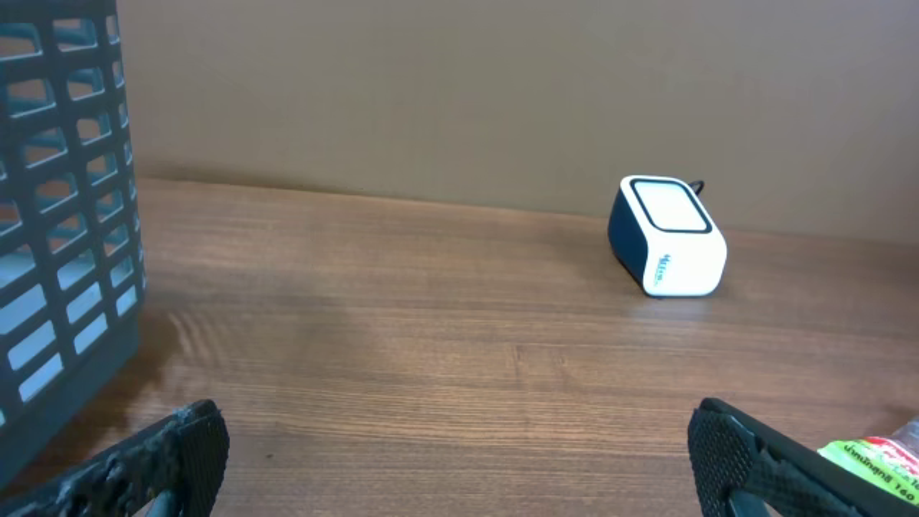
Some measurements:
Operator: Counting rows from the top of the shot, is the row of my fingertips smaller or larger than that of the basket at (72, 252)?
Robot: larger
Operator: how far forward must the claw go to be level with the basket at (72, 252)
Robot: 15.0 cm
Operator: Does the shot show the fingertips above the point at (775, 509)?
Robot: yes
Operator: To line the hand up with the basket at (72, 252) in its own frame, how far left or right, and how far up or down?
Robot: left by 20.5 cm, down by 3.1 cm
